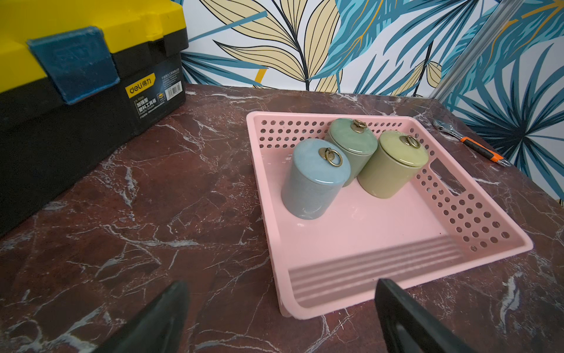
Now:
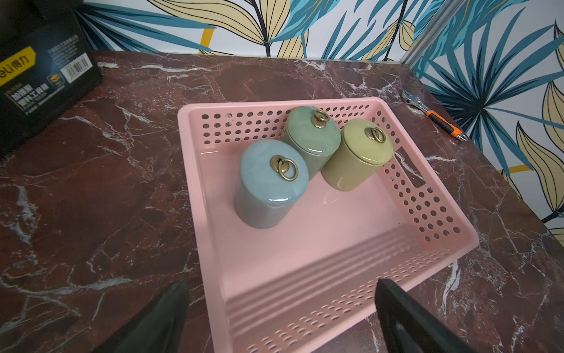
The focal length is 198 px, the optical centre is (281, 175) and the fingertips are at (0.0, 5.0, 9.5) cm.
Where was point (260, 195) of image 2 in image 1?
[310, 176]
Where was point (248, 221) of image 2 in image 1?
[294, 212]
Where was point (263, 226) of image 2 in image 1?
[308, 217]
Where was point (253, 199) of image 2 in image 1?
[305, 180]
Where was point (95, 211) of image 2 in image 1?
[175, 190]
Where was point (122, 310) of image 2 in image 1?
[190, 265]
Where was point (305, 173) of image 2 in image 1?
[347, 164]
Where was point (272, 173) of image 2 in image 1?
[320, 159]
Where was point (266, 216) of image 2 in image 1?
[312, 202]
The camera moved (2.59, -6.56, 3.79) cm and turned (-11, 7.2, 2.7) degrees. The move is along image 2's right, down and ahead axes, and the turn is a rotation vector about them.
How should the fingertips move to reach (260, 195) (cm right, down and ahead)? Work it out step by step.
Match in image 1: (310, 176)
Lens distortion: small
Corrected for the turn = (310, 176) rotated by (11, -7.2, -2.7) degrees = (284, 137)
Disparity in y = 137 - 195 = -58 px
Pixels from centre = 137 - 175 = -38 px
Depth = (focal length * move down - pixels from centre * move ahead) / disparity = (198 * (-6.56) - (-38) * 3.79) / (-58) = (-1298.88 - (-144.02)) / (-58) = -1154.86 / (-58) = 19.9 cm
Right of the camera = (x - centre x) * depth / focal length = (260 - 281) * 19.9 / 198 = -2.1 cm
Down from the camera = (y - centre y) * depth / focal length = (195 - 175) * 19.9 / 198 = 2.0 cm
From the fingertips = (right, down, depth) - fingertips = (-2.1, 2.0, 19.9) - (0.0, 5.0, 9.5) = (-2.1, -3.0, 10.4) cm
If I closed now, would that point be between the fingertips? no
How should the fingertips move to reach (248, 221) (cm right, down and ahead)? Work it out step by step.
Match in image 1: (294, 212)
Lens distortion: small
Corrected for the turn = (294, 212) rotated by (11, -7.2, -2.7) degrees = (270, 173)
Disparity in y = 173 - 221 = -48 px
Pixels from centre = 173 - 175 = -2 px
Depth = (focal length * move down - pixels from centre * move ahead) / disparity = (198 * (-6.56) - (-2) * 3.79) / (-48) = (-1298.88 - (-7.58)) / (-48) = -1291.3 / (-48) = 26.9 cm
Right of the camera ~ -4.5 cm
Down from the camera ~ 5.9 cm
From the fingertips = (right, down, depth) - fingertips = (-4.5, 5.9, 26.9) - (0.0, 5.0, 9.5) = (-4.5, 0.9, 17.4) cm
If I closed now, would that point be between the fingertips? no
